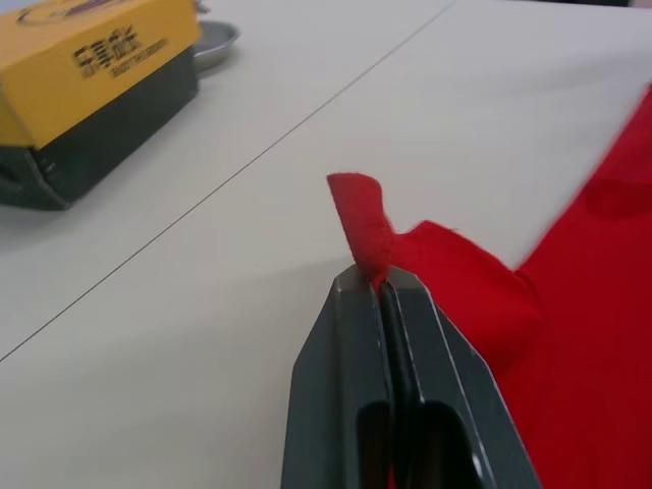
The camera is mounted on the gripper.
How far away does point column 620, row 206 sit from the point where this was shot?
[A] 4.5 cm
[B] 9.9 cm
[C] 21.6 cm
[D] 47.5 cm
[C] 21.6 cm

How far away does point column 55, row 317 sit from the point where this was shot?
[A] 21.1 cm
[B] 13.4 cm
[A] 21.1 cm

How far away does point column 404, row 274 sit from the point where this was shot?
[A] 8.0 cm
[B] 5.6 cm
[A] 8.0 cm

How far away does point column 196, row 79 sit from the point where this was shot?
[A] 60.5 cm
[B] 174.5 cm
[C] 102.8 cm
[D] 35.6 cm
[D] 35.6 cm

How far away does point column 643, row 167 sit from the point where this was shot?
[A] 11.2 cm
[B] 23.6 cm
[B] 23.6 cm

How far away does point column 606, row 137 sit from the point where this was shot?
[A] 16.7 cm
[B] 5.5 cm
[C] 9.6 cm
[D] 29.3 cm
[D] 29.3 cm

